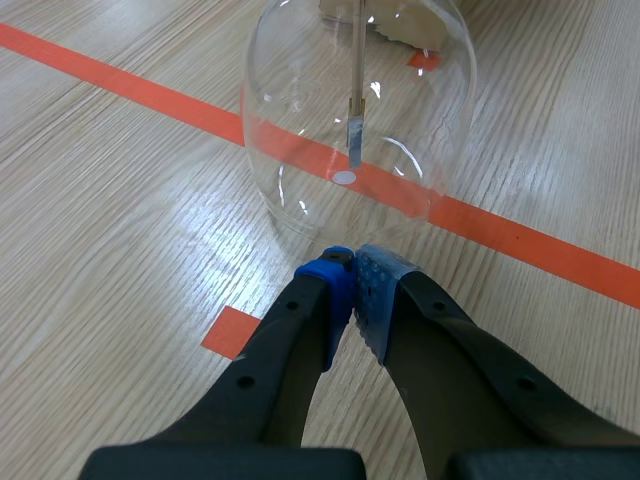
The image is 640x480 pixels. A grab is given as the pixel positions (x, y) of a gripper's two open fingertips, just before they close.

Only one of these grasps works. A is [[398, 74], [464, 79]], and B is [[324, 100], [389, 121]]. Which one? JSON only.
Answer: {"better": "B", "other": "misses"}

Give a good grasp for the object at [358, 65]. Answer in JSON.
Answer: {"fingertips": [[322, 100], [391, 109]]}

